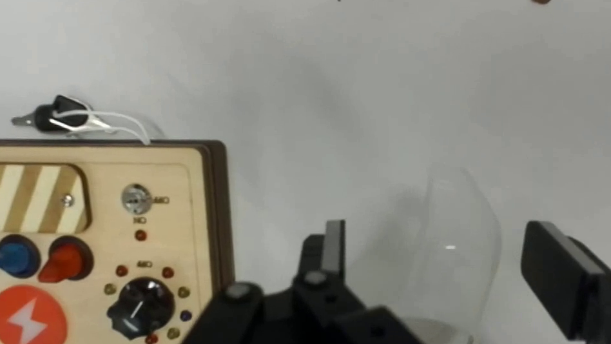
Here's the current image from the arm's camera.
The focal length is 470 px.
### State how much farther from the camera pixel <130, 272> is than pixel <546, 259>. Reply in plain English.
91 mm, approximately.

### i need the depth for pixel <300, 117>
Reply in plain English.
The camera is 238 mm from pixel <300, 117>.

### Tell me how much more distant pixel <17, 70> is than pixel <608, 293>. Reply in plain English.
150 mm, approximately.

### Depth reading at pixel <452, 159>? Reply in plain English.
Depth: 227 mm.

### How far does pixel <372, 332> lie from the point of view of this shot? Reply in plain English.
That's 92 mm.

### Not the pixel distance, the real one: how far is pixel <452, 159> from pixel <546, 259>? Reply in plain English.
I get 88 mm.

